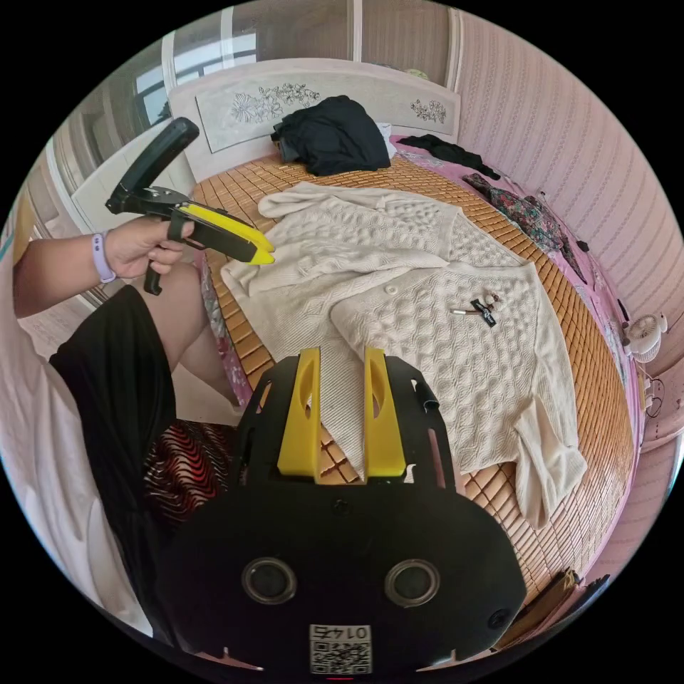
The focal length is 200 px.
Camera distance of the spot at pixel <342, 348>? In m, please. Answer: 0.24
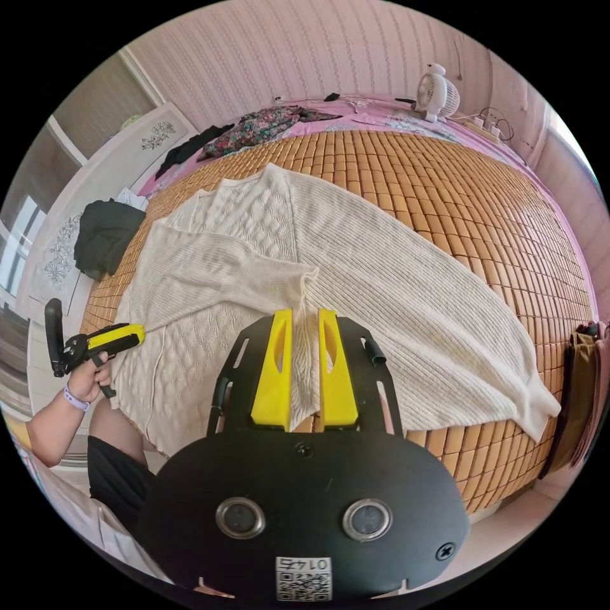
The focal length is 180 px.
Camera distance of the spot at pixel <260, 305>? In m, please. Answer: 0.22
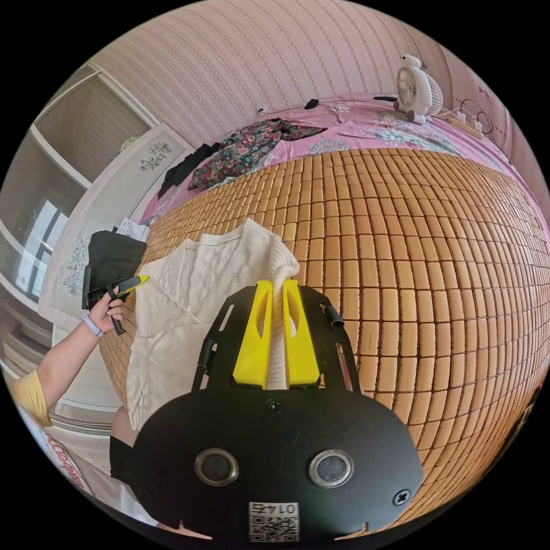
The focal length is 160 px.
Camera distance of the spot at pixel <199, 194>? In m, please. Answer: 0.56
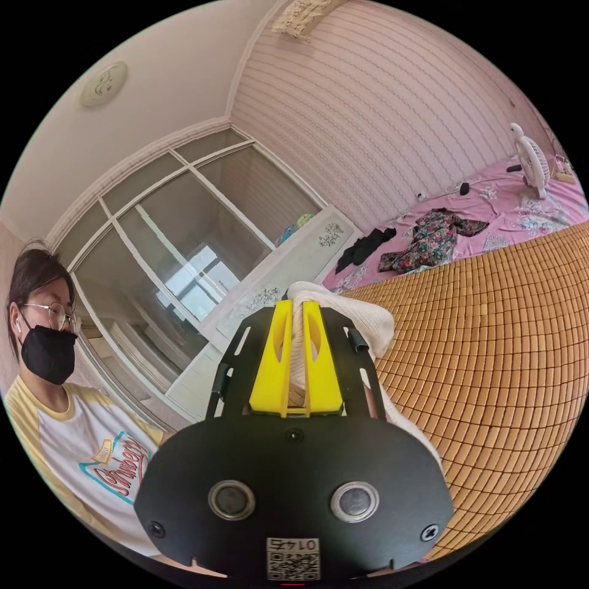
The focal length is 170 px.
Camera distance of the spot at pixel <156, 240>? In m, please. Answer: 1.22
